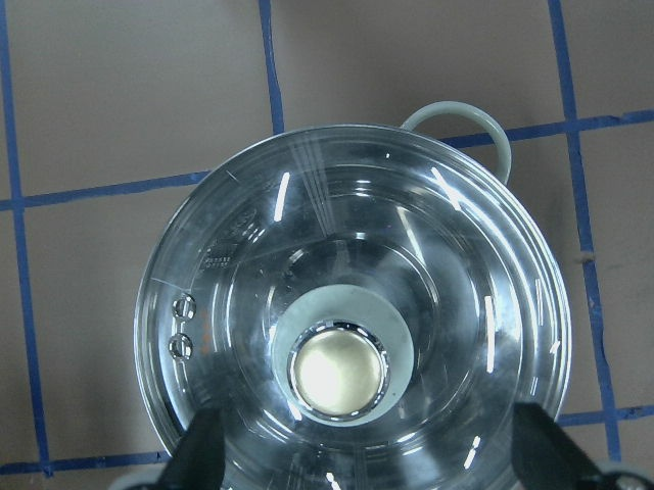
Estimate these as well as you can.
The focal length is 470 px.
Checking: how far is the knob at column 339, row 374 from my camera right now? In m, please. 0.200 metres
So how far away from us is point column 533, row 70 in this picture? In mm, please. 390 millimetres
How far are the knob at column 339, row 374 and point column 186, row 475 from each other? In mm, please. 98 millimetres
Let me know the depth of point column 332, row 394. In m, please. 0.201 metres
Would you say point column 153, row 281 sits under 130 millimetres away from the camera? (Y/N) N
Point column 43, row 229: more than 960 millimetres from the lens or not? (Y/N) N
